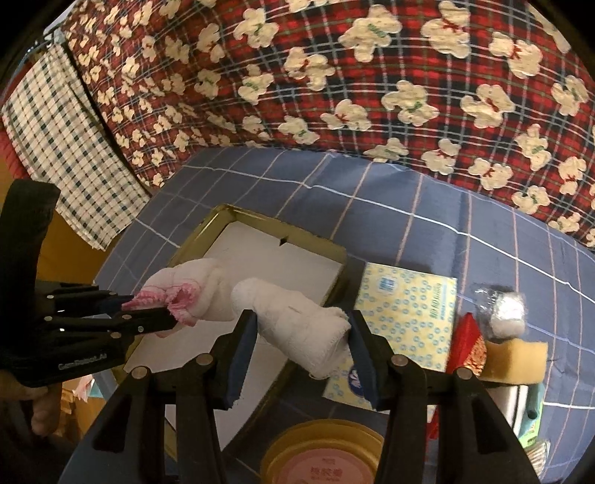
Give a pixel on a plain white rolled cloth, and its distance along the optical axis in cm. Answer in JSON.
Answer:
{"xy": [298, 320], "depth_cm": 10.4}

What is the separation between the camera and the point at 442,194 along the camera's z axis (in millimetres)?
292

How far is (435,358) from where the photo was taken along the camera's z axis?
14.4 centimetres

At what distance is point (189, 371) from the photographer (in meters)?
0.062

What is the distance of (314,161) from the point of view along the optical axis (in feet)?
1.260

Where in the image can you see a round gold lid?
[324,458]

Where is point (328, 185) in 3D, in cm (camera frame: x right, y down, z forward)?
(4.4, -11.1, 34.3)

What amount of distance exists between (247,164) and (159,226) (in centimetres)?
21.6

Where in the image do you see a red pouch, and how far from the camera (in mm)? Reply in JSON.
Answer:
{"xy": [465, 350], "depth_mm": 135}

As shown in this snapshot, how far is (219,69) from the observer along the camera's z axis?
0.274 m

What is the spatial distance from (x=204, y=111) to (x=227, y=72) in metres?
0.144

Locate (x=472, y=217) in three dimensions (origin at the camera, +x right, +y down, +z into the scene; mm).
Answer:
(254, -57, 262)

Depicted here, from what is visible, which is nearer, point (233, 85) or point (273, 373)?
point (273, 373)

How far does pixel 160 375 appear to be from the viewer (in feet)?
0.208

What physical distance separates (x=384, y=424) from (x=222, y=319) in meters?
0.180

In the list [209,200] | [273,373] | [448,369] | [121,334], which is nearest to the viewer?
[121,334]

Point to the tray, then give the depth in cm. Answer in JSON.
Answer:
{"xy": [268, 223], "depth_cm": 28.1}

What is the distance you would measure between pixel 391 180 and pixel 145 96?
2.285ft

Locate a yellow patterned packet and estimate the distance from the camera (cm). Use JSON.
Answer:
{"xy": [405, 298], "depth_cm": 17.7}

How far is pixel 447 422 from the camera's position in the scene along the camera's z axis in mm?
46

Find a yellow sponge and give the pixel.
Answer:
(517,361)

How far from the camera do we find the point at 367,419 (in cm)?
17.1
